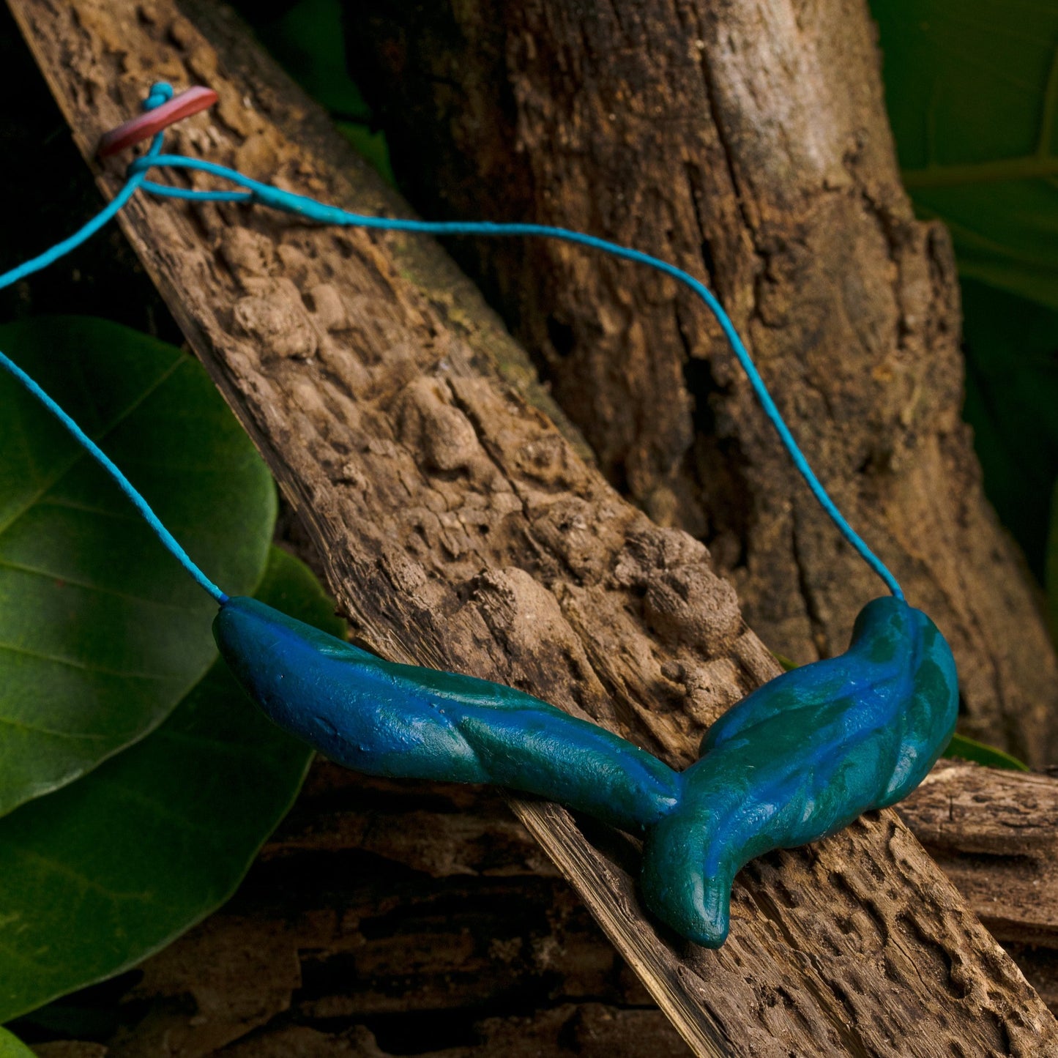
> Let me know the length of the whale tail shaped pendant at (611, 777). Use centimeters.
Around 8.7 centimeters, longest side.
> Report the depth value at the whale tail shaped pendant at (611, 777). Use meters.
It's 0.183 meters away.
